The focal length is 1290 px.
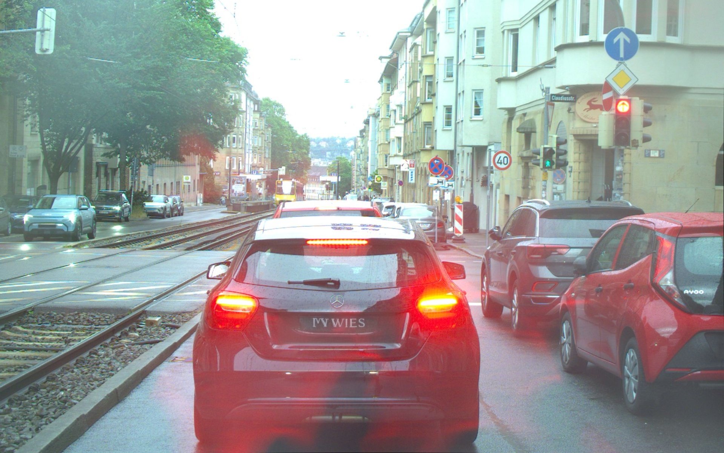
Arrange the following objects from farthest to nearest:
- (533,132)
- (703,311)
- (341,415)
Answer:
(533,132) > (703,311) > (341,415)

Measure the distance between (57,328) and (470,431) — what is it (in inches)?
377

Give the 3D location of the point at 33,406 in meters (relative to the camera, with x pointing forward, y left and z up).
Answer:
(9.89, 2.50, -1.40)

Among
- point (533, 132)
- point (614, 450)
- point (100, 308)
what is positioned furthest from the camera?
point (533, 132)

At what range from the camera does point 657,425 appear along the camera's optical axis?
29.9 ft

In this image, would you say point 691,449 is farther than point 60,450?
Yes

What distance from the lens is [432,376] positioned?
24.6 feet

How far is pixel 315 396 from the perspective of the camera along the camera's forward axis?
7.55m

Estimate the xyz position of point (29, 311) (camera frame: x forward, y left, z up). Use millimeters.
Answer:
(16476, 4204, -1128)

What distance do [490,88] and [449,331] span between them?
5007cm

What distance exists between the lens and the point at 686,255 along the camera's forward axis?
30.2 ft

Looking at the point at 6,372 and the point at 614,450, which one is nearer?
the point at 614,450

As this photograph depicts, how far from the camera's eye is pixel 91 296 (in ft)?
60.6

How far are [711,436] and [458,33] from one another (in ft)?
212

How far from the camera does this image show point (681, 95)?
34.3m

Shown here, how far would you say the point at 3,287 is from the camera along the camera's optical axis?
793 inches

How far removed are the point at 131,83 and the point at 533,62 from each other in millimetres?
17244

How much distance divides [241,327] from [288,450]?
77 centimetres

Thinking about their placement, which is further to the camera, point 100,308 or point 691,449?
point 100,308

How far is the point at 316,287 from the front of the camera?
7.59m

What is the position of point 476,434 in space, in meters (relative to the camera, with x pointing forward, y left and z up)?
(7.82, -0.71, -1.28)

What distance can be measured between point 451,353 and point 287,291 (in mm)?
1033

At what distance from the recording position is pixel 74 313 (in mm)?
16815
